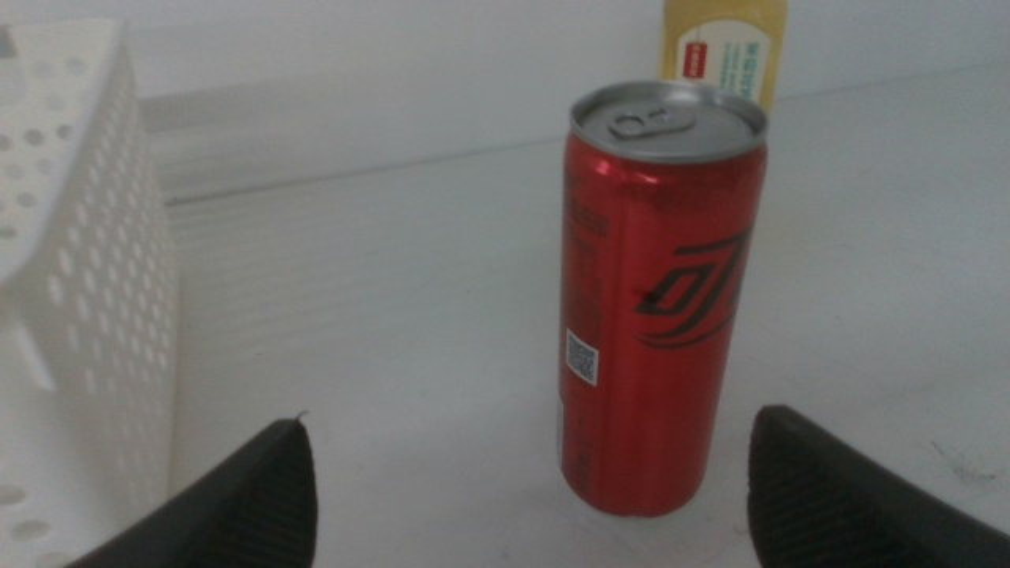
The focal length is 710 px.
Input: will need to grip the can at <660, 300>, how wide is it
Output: 5.2 cm.
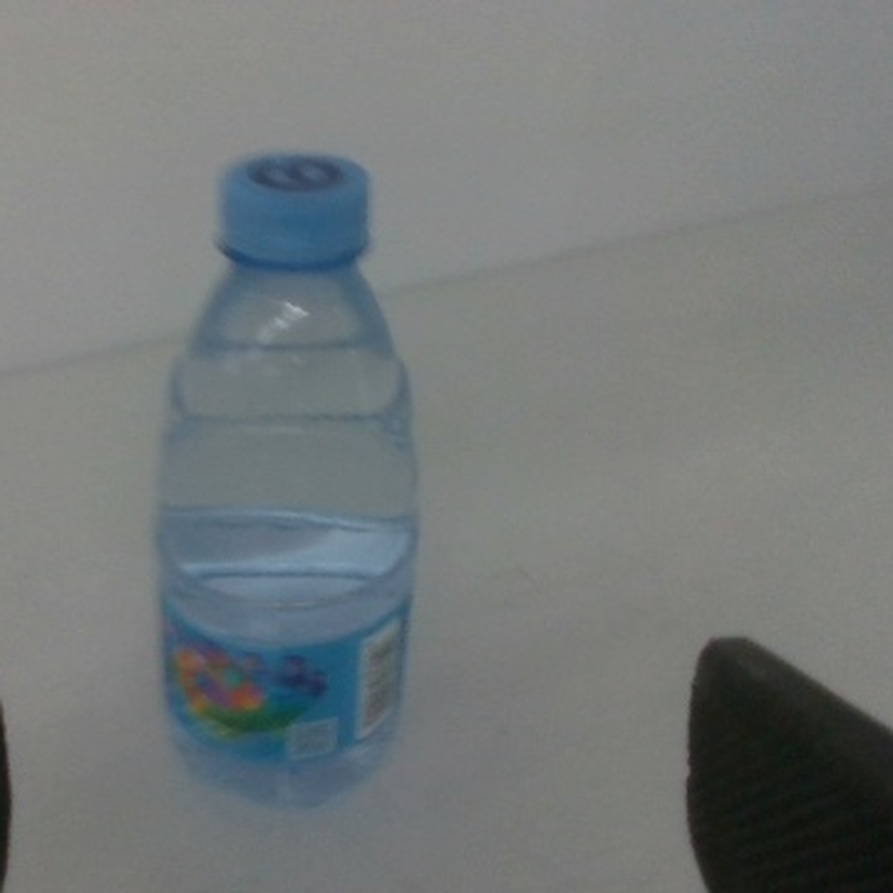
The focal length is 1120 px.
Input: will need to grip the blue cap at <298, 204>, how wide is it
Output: 2.9 cm.
